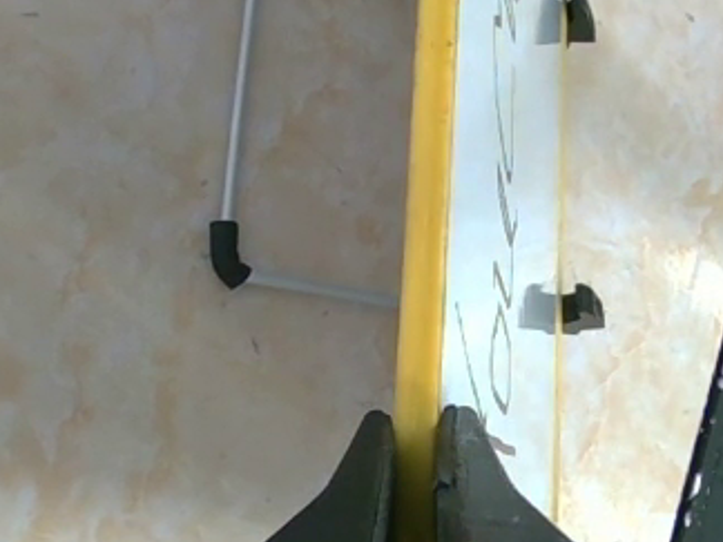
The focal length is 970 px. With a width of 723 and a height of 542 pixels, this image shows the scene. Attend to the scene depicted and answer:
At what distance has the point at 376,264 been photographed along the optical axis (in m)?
0.40

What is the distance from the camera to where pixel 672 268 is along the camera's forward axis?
497 millimetres

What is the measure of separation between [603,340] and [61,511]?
26.1 cm

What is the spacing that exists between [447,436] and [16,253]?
0.806 ft

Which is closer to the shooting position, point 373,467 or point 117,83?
point 373,467

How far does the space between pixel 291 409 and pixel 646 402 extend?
193 millimetres

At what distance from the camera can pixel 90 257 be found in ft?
1.14

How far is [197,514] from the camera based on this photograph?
346mm

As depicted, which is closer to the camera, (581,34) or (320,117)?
(320,117)

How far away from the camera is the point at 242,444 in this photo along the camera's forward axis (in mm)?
359

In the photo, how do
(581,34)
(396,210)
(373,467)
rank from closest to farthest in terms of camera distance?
(373,467)
(396,210)
(581,34)

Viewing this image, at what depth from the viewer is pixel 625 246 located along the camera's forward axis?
1.580 ft

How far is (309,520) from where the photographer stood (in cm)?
9.8

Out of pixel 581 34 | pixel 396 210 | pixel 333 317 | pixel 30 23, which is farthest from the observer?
pixel 581 34

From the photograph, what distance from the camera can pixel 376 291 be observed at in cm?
40.0

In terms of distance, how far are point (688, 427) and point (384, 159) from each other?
0.21 metres

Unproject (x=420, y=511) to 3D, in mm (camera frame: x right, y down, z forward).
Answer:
(6, 25, 100)

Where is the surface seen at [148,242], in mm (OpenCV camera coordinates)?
(-77, -10, 359)

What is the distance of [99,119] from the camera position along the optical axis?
360mm

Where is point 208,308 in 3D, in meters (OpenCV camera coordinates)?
(-0.056, 0.014, 0.364)

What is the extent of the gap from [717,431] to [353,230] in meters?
0.23

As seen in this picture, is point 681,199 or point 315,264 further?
point 681,199

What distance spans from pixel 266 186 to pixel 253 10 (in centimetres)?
7.4
